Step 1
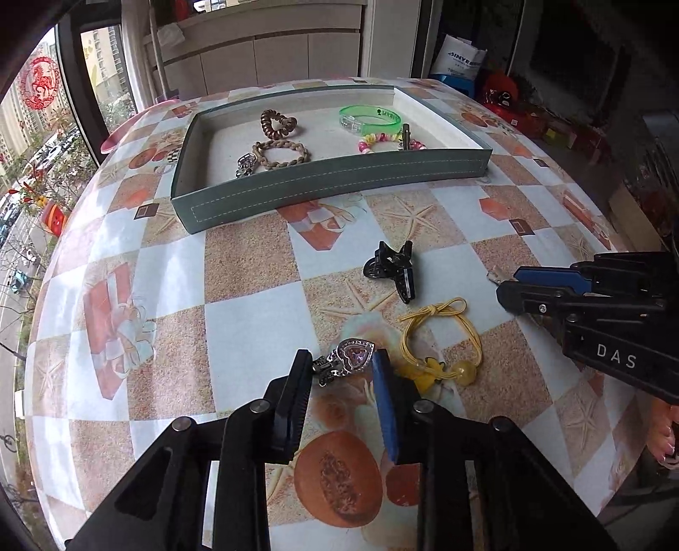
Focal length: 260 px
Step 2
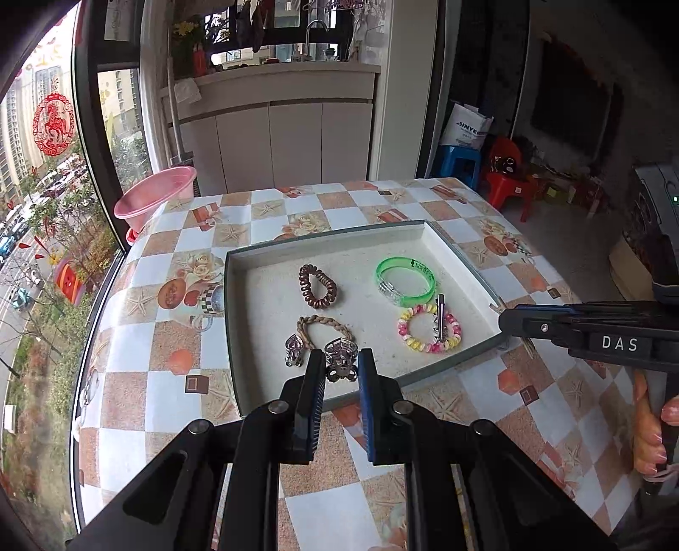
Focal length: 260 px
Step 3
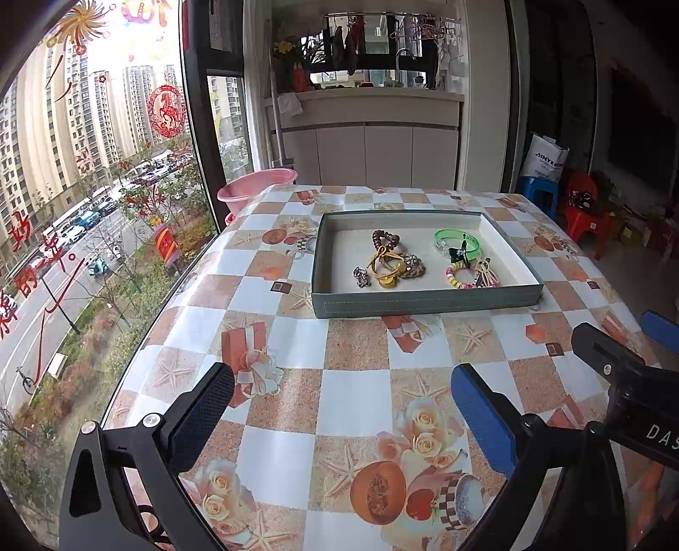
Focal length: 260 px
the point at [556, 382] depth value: 195 millimeters
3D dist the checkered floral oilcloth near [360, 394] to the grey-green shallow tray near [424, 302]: 121 millimeters
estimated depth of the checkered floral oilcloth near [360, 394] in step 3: 220 millimeters
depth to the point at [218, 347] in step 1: 134 millimeters
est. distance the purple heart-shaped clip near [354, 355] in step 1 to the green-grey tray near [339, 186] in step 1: 130 millimeters
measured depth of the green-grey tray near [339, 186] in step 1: 193 millimeters
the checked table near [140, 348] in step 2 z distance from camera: 225 millimeters
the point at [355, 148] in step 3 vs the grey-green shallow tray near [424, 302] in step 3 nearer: the grey-green shallow tray near [424, 302] in step 3
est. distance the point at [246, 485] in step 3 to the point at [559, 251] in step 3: 582 millimeters
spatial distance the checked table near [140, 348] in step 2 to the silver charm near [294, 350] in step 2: 182 millimeters
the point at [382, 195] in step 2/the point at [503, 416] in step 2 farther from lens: the point at [382, 195] in step 2
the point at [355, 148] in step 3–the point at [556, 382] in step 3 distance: 1559 millimeters
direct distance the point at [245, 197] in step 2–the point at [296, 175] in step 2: 1096 millimeters
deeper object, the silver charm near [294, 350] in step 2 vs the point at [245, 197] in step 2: the point at [245, 197] in step 2
